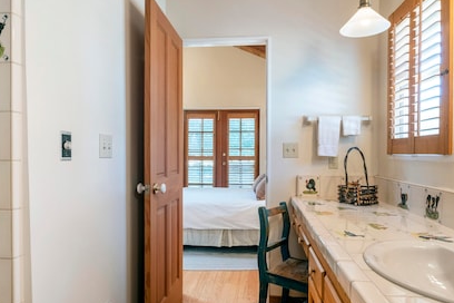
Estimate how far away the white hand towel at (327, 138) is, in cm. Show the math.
Opposite edges: (329, 115), (327, 157)
Actual span ≈ 29.8 cm
Span in pixels = √((329 − 327)² + (157 − 115)²) = 42 px
Focal length ≈ 300 px
Depth = focal length × actual span ÷ span in pixels = 300 × 29.8 ÷ 42 = 212.9 cm
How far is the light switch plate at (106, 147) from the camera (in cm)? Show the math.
Opposite edges: (105, 134), (105, 158)
Actual span ≈ 11.8 cm
Span in pixels = 158 − 134 = 24 px
Depth = focal length × actual span ÷ span in pixels = 300 × 11.8 ÷ 24 = 147.5 cm
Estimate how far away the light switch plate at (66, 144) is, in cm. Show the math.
Opposite edges: (66, 131), (66, 160)
Actual span ≈ 11.1 cm
Span in pixels = 160 − 131 = 29 px
Depth = focal length × actual span ÷ span in pixels = 300 × 11.1 ÷ 29 = 114.8 cm
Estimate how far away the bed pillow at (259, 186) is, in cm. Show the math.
Opposite edges: (261, 174), (258, 200)
Actual span ≈ 32.9 cm
Span in pixels = √((261 − 258)² + (200 − 174)²) = 26 px
Depth = focal length × actual span ÷ span in pixels = 300 × 32.9 ÷ 26 = 379.6 cm
